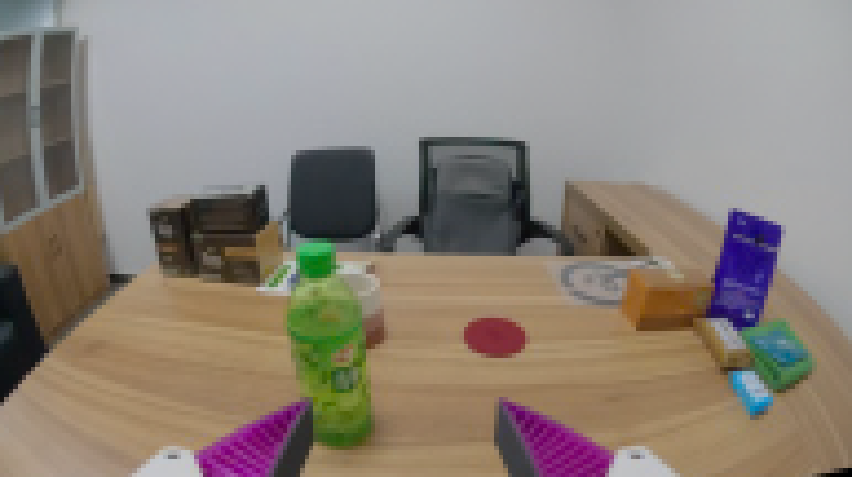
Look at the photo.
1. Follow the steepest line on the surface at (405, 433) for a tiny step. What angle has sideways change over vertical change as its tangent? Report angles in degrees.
90
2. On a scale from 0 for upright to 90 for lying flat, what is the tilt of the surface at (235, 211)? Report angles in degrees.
1
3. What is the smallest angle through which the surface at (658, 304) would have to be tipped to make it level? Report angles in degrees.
89
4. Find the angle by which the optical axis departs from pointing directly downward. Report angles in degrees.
69
